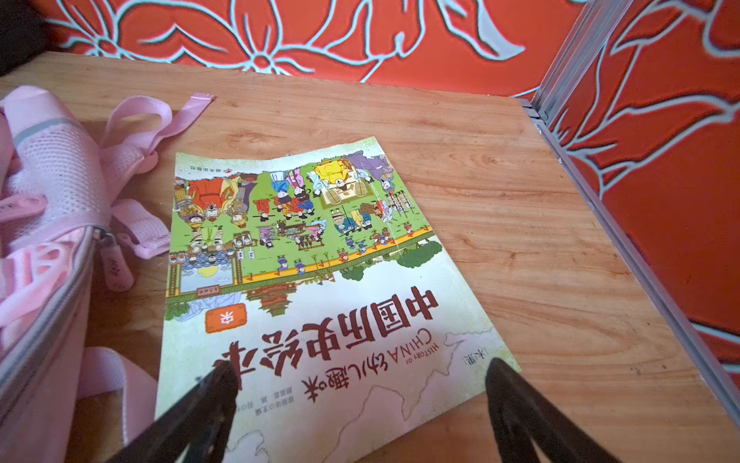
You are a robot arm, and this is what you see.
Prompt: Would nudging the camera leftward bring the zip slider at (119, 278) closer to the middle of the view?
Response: yes

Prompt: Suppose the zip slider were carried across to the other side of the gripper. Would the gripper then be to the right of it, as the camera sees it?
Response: no

